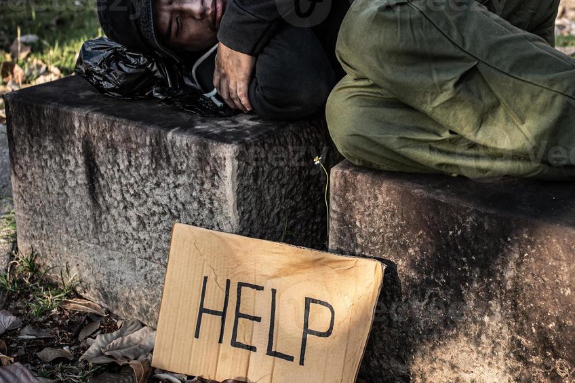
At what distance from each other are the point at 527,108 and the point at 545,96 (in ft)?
0.16

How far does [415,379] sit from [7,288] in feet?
4.49

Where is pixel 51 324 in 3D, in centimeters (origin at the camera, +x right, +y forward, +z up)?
(-72, 232, -40)

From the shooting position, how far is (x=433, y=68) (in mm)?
1643

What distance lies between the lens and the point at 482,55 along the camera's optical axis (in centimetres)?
160

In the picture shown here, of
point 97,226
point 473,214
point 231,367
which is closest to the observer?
point 473,214

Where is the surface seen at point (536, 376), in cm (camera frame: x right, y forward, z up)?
(56, 161, -41)

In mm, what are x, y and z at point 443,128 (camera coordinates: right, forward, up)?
(368, 1711, 148)

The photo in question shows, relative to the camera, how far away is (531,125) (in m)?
1.59

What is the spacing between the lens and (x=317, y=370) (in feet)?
5.95

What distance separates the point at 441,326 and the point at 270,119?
2.49ft

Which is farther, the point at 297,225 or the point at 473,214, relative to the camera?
the point at 297,225

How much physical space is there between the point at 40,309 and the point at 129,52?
838mm

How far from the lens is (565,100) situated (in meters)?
1.55

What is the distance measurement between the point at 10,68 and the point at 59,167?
6.38ft

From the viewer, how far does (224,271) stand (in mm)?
1929

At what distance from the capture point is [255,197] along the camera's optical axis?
6.50 ft

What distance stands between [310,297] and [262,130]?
0.48 meters

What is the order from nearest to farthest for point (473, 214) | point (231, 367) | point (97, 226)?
point (473, 214), point (231, 367), point (97, 226)

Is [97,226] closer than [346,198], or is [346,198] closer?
[346,198]

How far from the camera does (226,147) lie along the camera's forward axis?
1896 millimetres

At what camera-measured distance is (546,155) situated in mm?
1615
